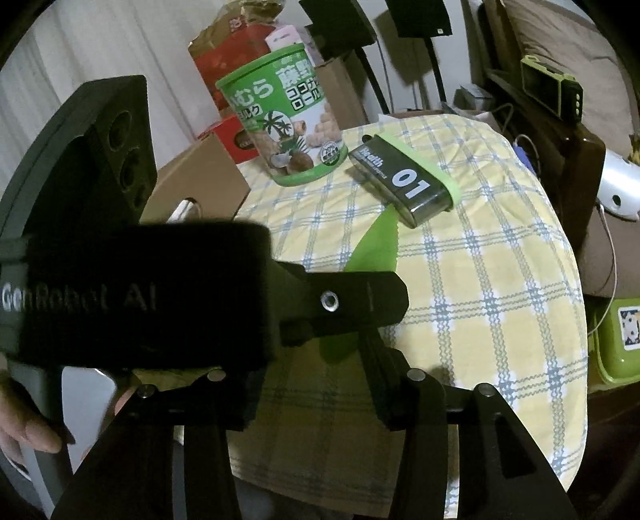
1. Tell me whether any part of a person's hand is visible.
Yes, at the left edge
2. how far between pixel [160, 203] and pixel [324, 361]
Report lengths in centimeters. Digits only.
18.2
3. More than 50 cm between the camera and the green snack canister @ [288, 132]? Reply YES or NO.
NO
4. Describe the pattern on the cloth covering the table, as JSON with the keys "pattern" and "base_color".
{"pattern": "plaid", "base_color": "yellow"}
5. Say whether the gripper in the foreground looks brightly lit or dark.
Dark
